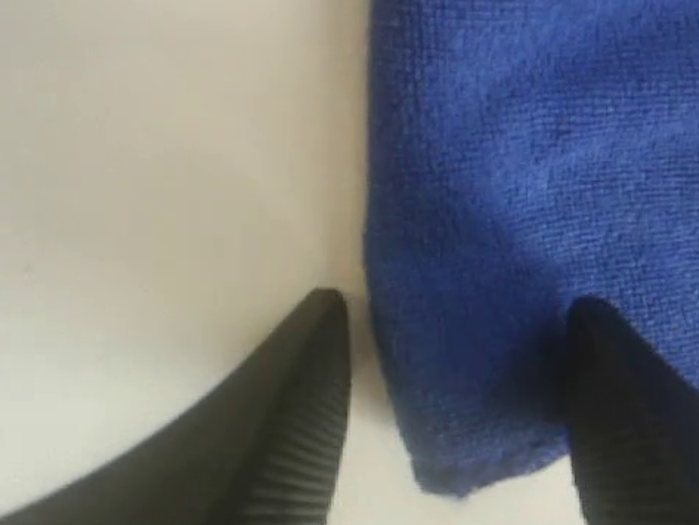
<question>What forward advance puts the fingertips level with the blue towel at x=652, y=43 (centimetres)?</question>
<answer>2 cm.</answer>
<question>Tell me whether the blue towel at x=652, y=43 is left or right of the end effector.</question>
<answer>Right.</answer>
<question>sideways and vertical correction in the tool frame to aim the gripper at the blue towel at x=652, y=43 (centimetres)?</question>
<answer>Right by 3 cm / up by 5 cm.</answer>
